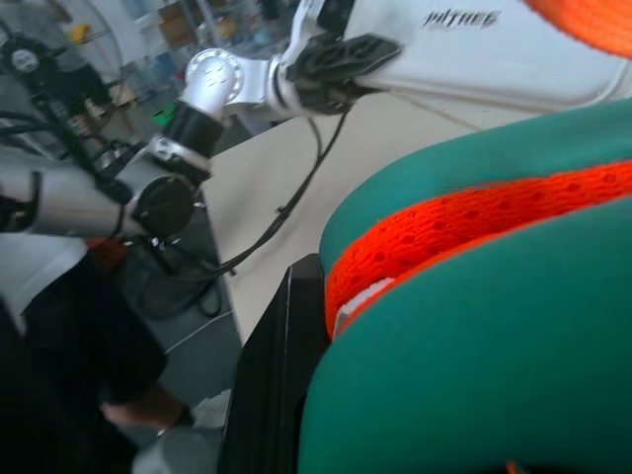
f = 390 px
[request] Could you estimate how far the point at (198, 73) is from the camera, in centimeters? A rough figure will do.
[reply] 35 centimeters
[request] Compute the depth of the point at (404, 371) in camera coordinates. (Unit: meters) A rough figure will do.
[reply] 0.05 meters
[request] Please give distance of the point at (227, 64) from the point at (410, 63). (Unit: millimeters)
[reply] 179 millimeters
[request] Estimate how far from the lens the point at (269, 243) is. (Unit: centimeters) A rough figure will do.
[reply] 44 centimeters
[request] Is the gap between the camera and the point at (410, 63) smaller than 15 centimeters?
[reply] no
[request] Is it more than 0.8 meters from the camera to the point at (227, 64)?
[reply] no
